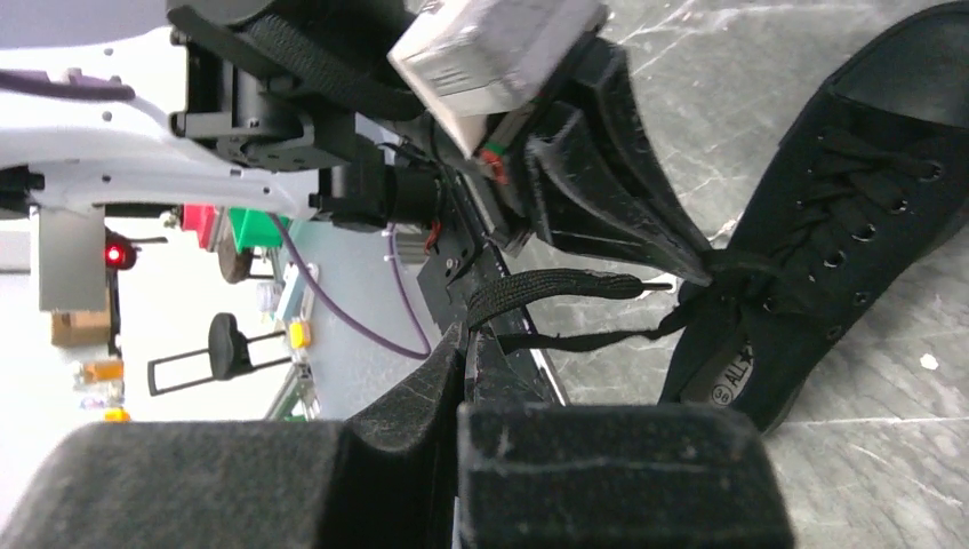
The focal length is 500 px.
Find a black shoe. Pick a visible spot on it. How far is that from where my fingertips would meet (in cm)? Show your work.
Where the fingertips would meet: pixel (474, 334), depth ≈ 14.9 cm
Black shoe: pixel (859, 203), depth ≈ 22.3 cm
Ahead = object depth - fingertip depth = 22.3 - 14.9 = 7.4 cm
Right of the fingertips ≈ 17.2 cm
Down from the fingertips ≈ -5.0 cm
Distance = √(ahead² + right² + down²) = √(7.4² + 17.2² + (-5.0)²) = 19.4 cm
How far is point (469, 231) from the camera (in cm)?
50.8
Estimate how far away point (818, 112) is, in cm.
24.7
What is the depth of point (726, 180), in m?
0.317
